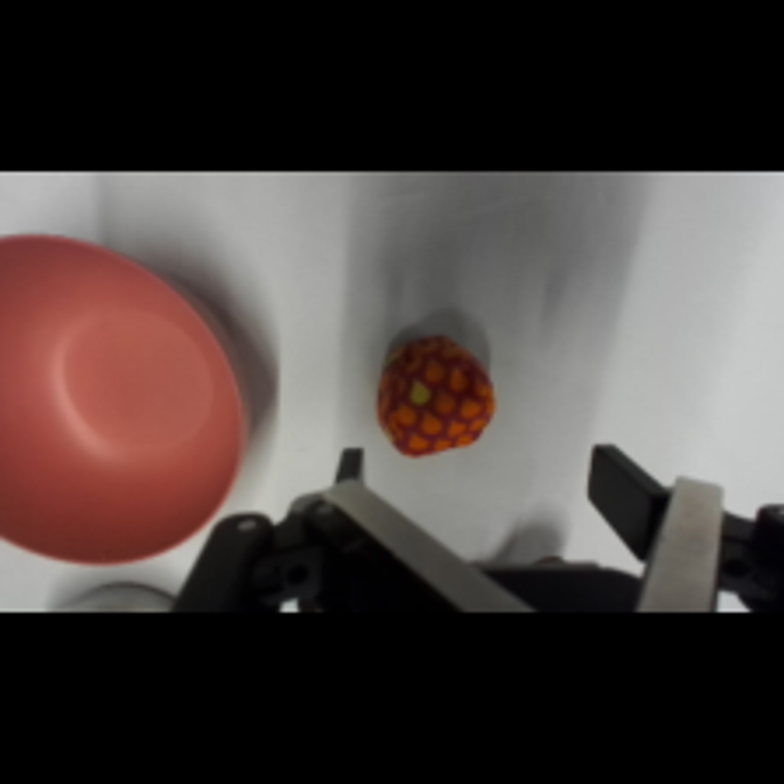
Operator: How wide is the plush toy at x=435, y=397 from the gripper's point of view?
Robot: Roughly 5.5 centimeters
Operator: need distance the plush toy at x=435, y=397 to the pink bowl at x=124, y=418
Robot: Roughly 20.1 centimeters
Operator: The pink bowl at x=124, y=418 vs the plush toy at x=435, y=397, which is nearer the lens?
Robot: The plush toy
